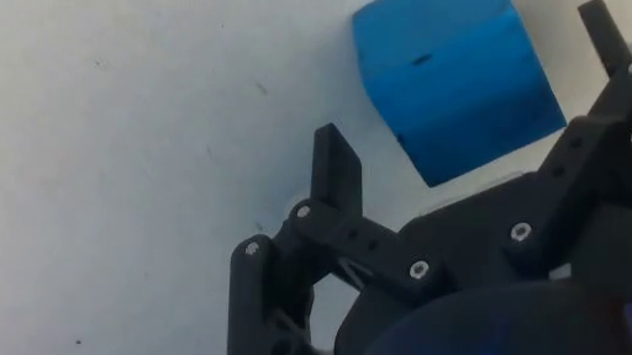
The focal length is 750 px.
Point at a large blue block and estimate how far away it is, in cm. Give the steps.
Location: (456, 68)
Edges: (378, 110), (527, 32)
Size in pixels = sqrt((527 - 378)**2 + (110 - 32)**2) = 168 px
True size ~ 4.9 cm
Distance from the camera = focal length * true size / size in pixels = 750 * 4.9 / 168 = 21.9 cm
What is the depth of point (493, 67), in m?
0.221
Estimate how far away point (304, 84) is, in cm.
28.2
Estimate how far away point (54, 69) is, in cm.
27.2
